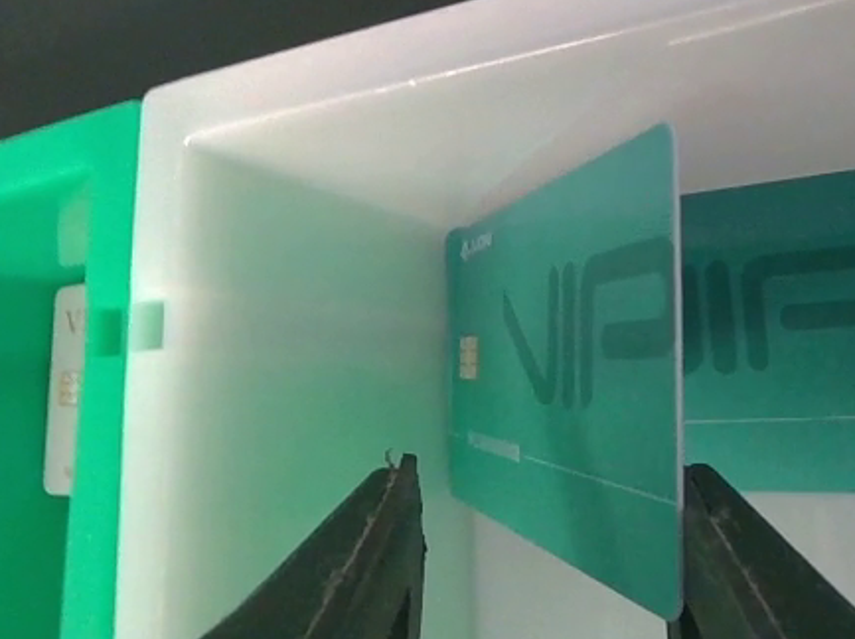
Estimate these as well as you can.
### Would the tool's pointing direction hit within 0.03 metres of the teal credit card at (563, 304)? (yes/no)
yes

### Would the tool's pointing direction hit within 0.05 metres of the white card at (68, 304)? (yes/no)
no

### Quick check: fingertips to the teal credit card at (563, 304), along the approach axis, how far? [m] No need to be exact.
0.03 metres

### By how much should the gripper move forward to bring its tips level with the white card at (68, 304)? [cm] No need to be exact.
10 centimetres

